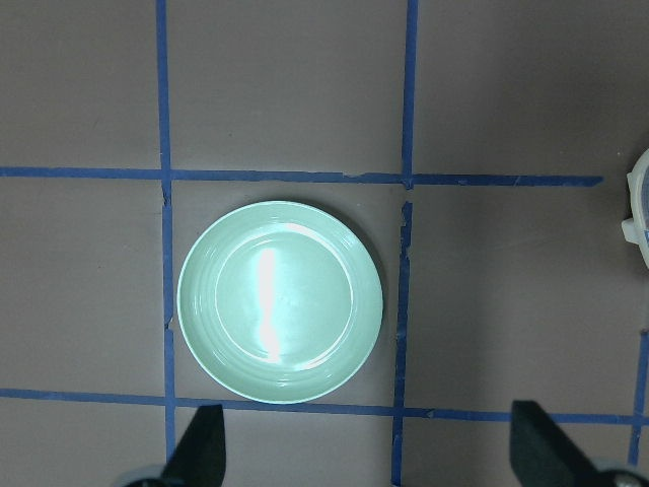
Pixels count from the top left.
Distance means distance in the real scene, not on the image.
Euclidean the spot at (308, 123)–the spot at (173, 455): 15.1 inches.
the spot at (112, 224) camera depth: 19.1 inches.
the spot at (173, 455) camera depth: 4.7 inches.
the spot at (308, 123) depth value: 18.2 inches.
true distance the spot at (431, 141) to the spot at (484, 368): 9.4 inches.
